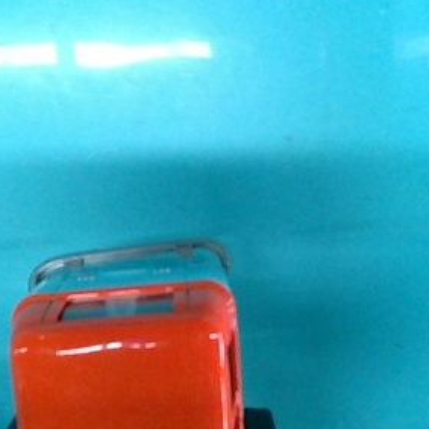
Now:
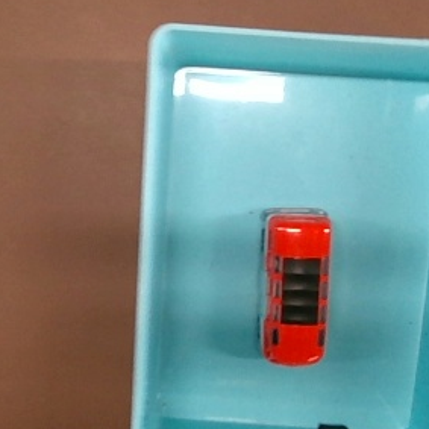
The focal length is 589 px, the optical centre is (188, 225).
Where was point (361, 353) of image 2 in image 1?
out of view
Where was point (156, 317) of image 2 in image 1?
out of view
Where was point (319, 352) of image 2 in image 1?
out of view
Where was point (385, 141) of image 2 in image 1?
[363, 96]
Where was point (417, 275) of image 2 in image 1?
out of view
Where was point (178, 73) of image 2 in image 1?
out of view
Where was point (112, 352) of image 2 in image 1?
out of view
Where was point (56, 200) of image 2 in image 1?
out of view
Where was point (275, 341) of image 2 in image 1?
out of view
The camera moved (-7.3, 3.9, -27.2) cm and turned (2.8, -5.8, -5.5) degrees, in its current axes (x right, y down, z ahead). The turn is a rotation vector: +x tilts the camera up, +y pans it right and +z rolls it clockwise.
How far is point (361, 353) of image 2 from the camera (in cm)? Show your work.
Match in image 1: out of view, so can't triangulate
Estimated depth ~ 49.7 cm
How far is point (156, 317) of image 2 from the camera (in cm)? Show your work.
Match in image 1: out of view, so can't triangulate
Estimated depth ~ 45.3 cm
